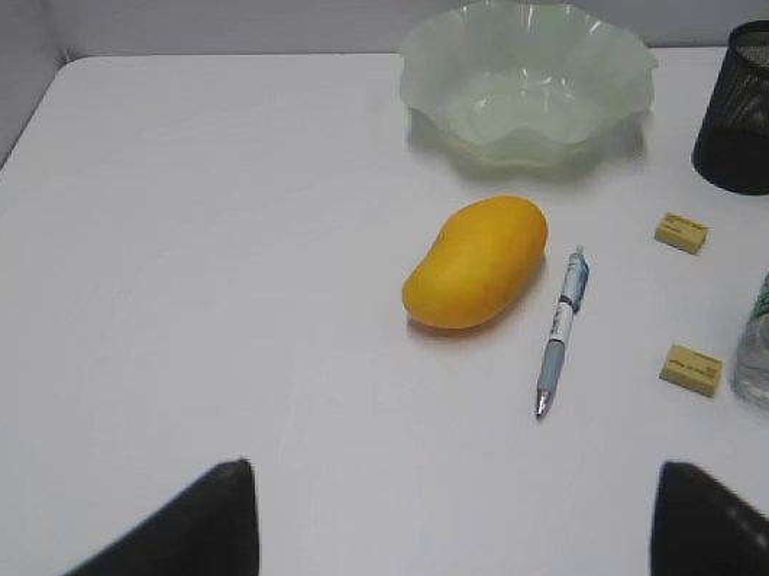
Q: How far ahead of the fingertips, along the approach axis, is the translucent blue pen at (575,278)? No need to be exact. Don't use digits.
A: thirty-six centimetres
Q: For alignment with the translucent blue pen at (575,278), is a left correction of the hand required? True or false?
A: false
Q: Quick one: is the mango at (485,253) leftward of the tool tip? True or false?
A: false
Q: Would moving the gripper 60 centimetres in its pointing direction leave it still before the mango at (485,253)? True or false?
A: false
